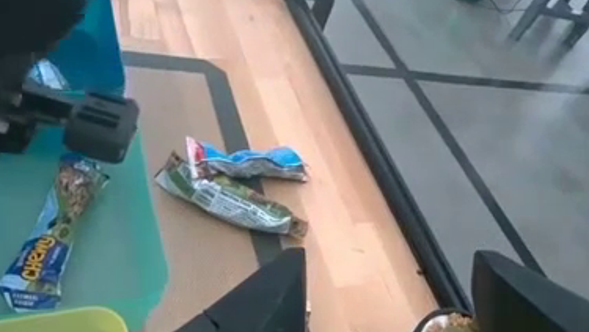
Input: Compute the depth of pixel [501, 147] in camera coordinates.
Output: 244.5 cm
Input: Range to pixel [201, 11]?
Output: 66.9 cm
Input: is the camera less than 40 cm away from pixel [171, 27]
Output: no
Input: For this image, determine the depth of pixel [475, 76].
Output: 286.3 cm
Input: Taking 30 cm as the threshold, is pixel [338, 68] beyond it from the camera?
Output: yes
